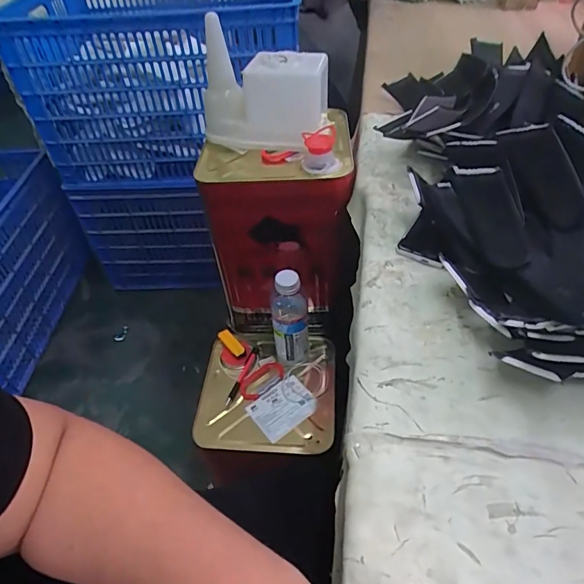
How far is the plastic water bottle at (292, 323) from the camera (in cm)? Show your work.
Endpoints: (287, 269), (292, 365)
Actual span ≈ 17.1 cm
Span in pixels = √((292 - 287)² + (365 - 269)²) = 96 px
Focal length ≈ 440 px
Depth = focal length · actual span / span in pixels = 440 · 17.1 / 96 = 78.4 cm
